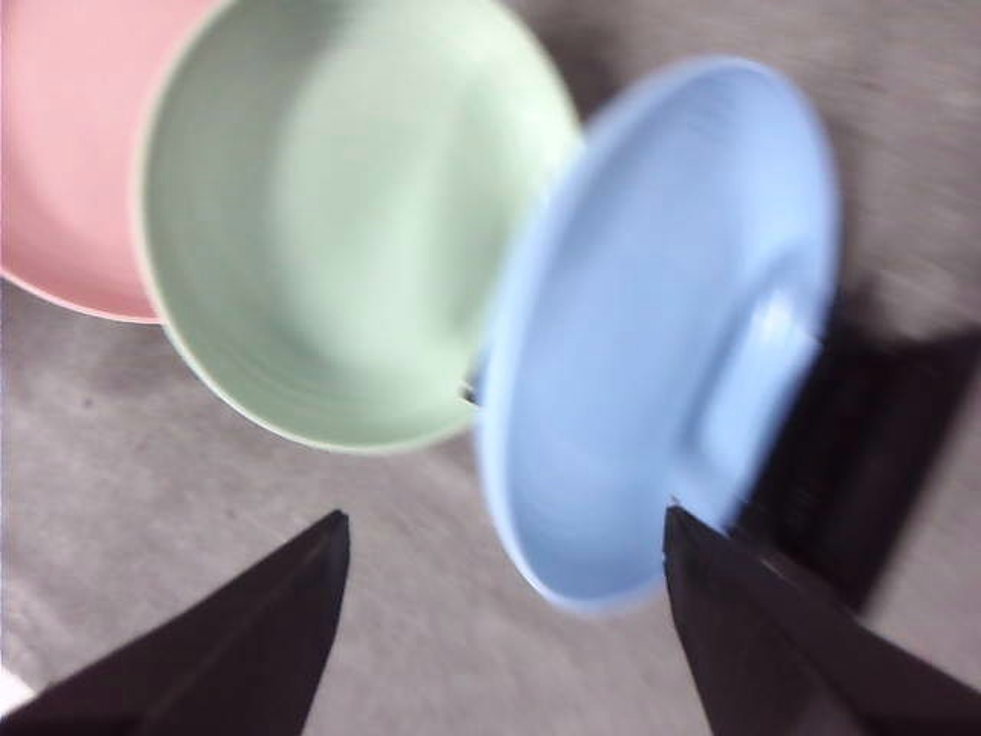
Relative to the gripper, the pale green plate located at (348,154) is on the left.
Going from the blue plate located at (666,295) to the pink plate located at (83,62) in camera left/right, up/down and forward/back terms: 10 inches left, 4 inches up and 2 inches forward.
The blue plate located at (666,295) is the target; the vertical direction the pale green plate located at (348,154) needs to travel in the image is down.
